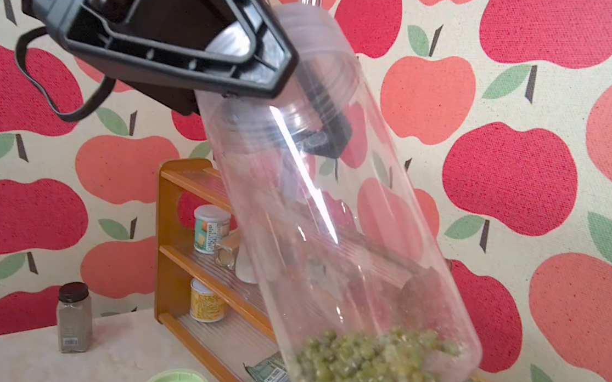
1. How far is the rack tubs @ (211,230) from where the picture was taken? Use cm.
67.3cm
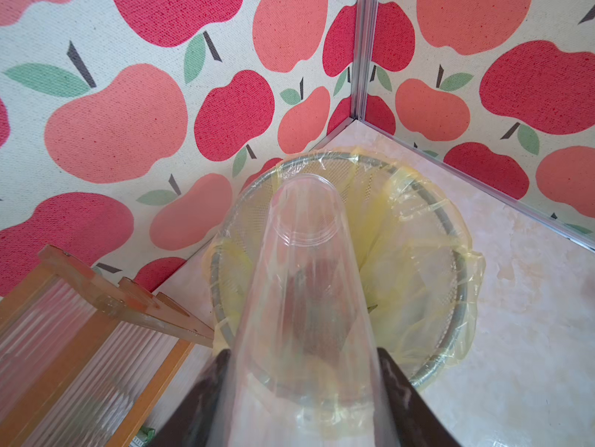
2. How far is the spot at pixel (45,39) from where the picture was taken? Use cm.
26.8cm
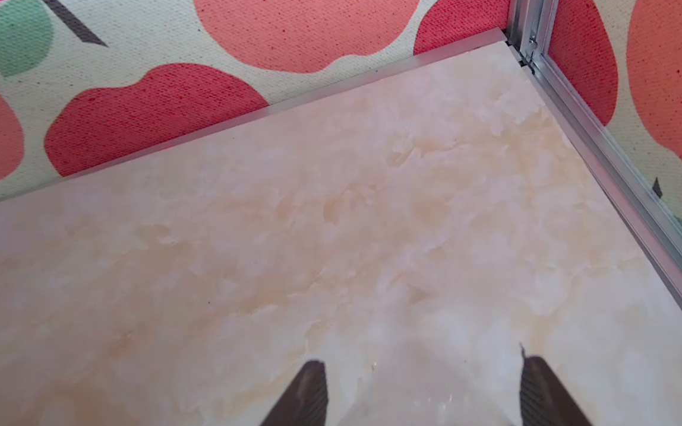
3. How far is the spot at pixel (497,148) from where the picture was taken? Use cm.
29.8cm
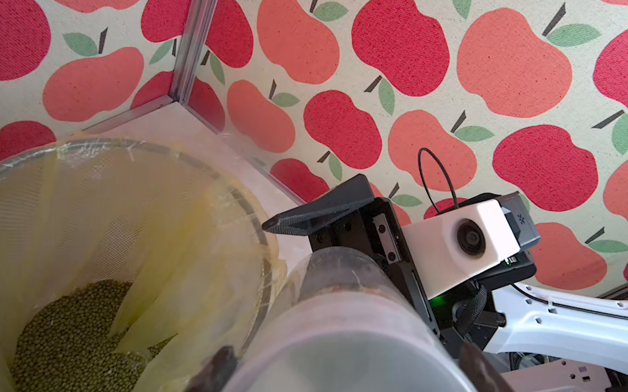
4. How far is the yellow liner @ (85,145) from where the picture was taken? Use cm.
31.3cm
